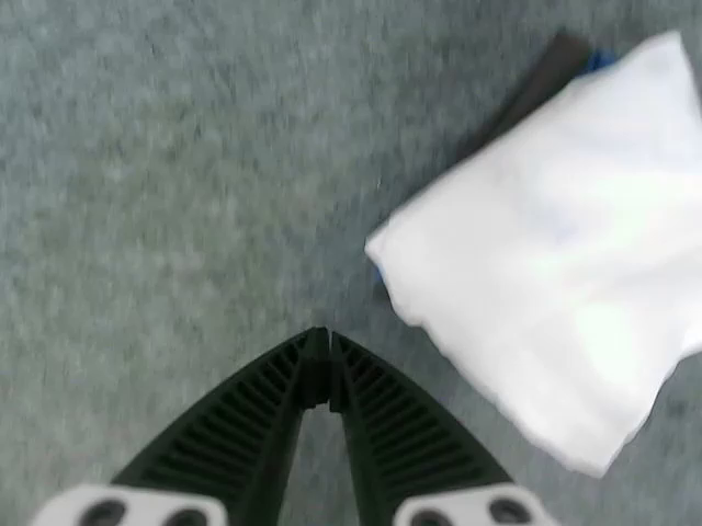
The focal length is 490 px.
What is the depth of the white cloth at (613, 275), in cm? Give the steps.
Actual size ≈ 12.5 cm
Opposite edges: (508, 134), (677, 361)
Size in pixels = √((677 - 508)² + (361 - 134)²) = 283 px
Depth = focal length · actual size / size in pixels = 490 · 12.5 / 283 = 21.6 cm
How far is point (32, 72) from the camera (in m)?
0.26
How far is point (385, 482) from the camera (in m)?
0.09
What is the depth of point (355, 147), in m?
0.27
